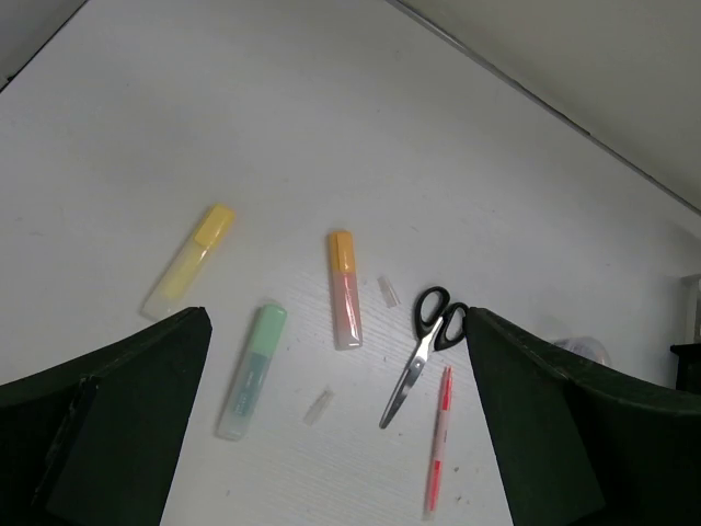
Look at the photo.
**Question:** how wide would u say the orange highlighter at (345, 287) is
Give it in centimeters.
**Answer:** ~2.7 cm.

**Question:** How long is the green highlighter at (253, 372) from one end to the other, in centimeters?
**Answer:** ~12.1 cm.

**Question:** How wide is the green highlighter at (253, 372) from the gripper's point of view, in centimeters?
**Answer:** ~2.5 cm.

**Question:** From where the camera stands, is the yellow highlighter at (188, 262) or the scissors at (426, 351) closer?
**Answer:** The yellow highlighter.

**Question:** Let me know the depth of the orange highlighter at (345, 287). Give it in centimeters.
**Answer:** ~42.0 cm.

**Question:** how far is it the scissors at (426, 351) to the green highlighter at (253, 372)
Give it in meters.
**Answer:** ~0.176 m.

